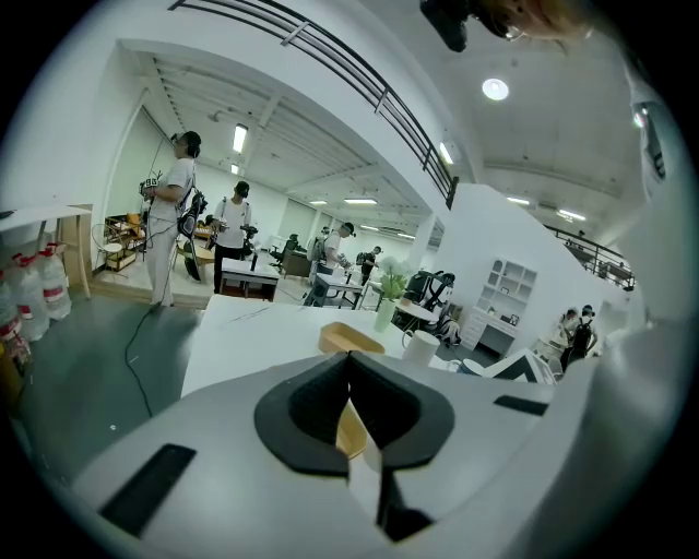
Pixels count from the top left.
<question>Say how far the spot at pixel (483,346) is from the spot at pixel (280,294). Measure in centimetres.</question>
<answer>438 centimetres</answer>
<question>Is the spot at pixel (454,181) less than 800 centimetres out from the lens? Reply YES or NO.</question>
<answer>YES</answer>
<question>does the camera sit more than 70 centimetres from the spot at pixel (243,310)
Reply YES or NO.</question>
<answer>NO</answer>
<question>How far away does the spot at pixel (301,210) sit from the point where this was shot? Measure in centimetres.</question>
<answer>523 centimetres</answer>
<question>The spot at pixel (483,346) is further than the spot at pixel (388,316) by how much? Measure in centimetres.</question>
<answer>216 centimetres</answer>
